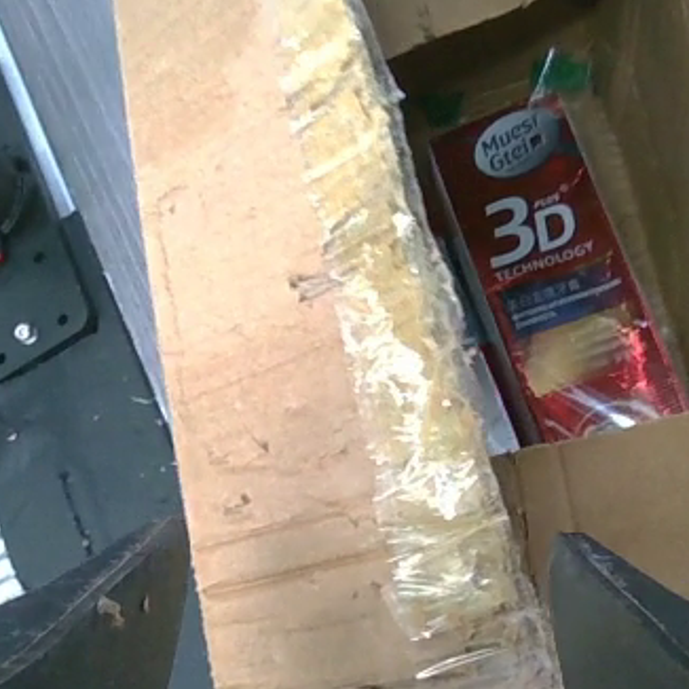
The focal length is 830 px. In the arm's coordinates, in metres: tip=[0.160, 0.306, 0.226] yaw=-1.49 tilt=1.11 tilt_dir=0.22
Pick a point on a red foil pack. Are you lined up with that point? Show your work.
Red foil pack: at (552, 284)
Going straight down, the gripper lands at: (392, 556)
Gap right in the image ≈ 0.027 m
Gap up in the image ≈ 0.113 m
Image right, in the arm's axes = (cos(yaw), sin(yaw)) = (cos(-1.49), sin(-1.49)) = (0.081, -0.997)
Image up, in the arm's axes = (-sin(yaw), cos(yaw)) = (0.997, 0.081)
Move = gap right × image right + gap up × image up = 0.027 × (0.081, -0.997) + 0.113 × (0.997, 0.081) = (0.115, -0.018) m
Target = tip + move = (0.160, 0.306) + (0.115, -0.018) = (0.275, 0.288) m
Distance to move = √(0.115² + (-0.018)²) = 0.116 m
Lined up (within 0.02 m)? 0.116 ≥ 0.02, so no
